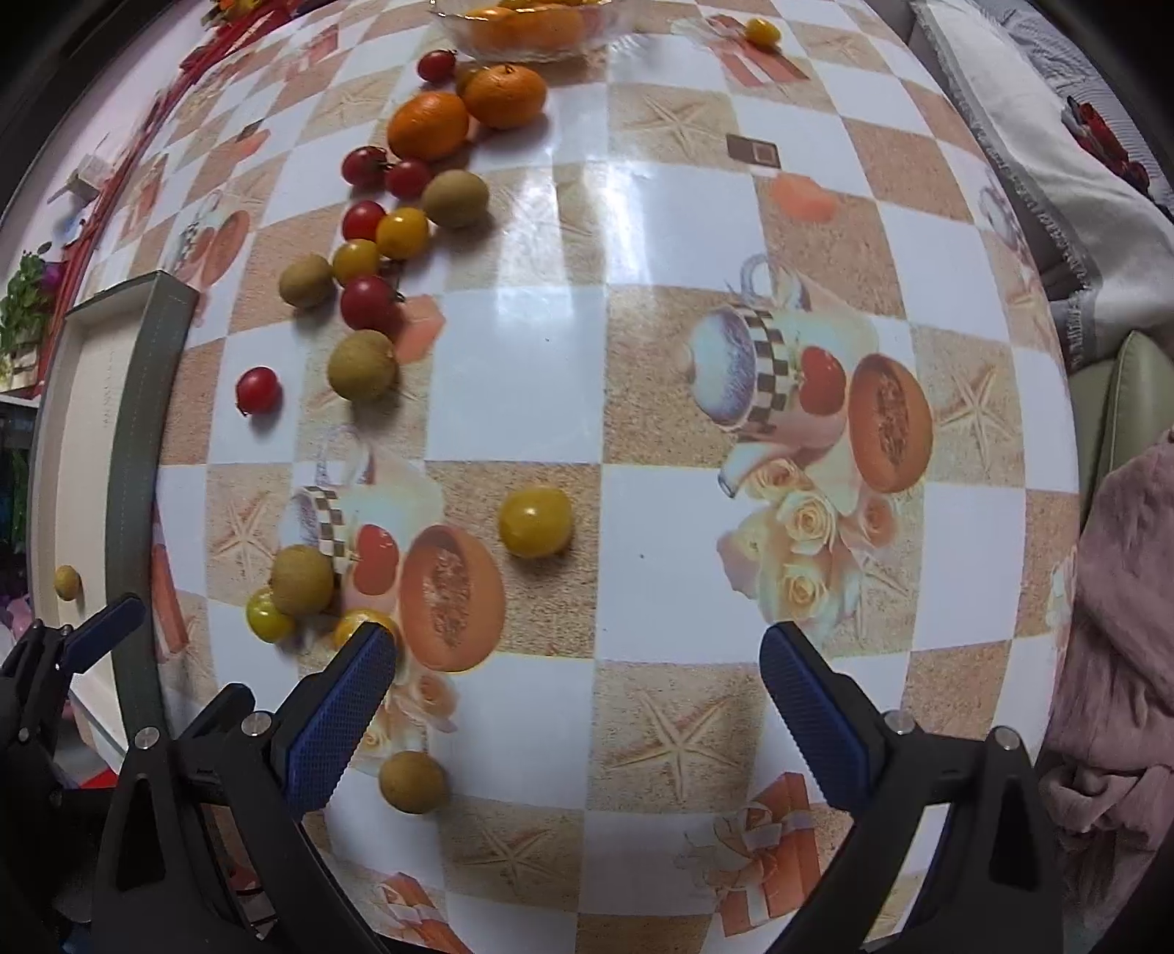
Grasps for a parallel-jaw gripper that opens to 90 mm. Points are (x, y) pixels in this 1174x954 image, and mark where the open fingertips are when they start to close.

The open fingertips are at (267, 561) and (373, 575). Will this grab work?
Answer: Yes

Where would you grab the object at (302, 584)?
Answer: [[312, 627], [313, 528]]

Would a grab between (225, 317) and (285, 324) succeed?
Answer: No

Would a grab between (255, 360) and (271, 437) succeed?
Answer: Yes

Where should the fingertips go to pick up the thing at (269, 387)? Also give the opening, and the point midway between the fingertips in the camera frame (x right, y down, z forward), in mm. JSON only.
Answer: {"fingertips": [[250, 443], [284, 346]], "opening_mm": 45, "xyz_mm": [-135, -47, 160]}

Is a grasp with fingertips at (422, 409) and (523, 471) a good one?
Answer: No

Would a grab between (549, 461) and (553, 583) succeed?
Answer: Yes

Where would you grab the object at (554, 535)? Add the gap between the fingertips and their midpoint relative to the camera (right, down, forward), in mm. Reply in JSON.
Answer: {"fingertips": [[536, 455], [547, 589]], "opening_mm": 44, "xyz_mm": [-11, 7, 146]}

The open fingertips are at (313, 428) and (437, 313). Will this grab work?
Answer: Yes

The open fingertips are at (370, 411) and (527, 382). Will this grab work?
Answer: No

